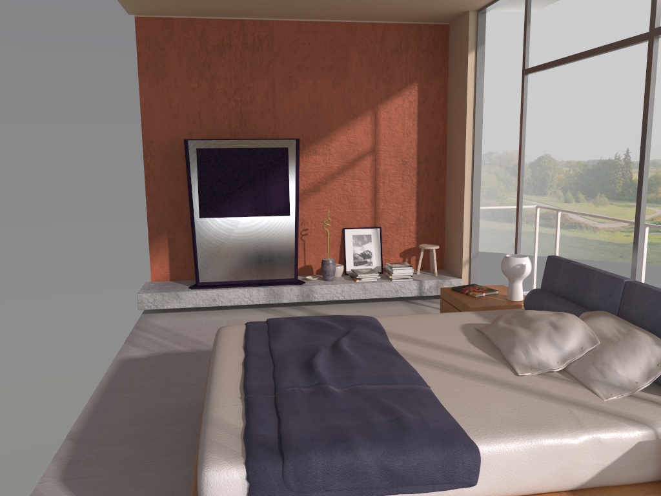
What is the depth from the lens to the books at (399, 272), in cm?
657.3
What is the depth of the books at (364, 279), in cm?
654.7
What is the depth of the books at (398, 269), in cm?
656.8
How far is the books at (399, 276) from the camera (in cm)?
655.8
